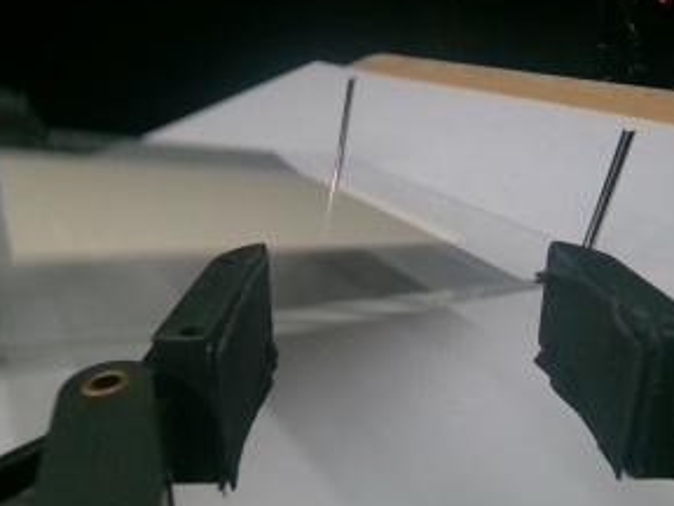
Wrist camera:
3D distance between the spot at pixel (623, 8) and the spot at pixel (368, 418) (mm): 1838
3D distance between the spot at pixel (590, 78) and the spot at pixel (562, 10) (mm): 218
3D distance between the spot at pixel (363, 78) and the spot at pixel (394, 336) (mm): 415
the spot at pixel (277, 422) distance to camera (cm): 22.6
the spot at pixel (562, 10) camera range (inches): 56.3
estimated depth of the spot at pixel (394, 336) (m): 0.250
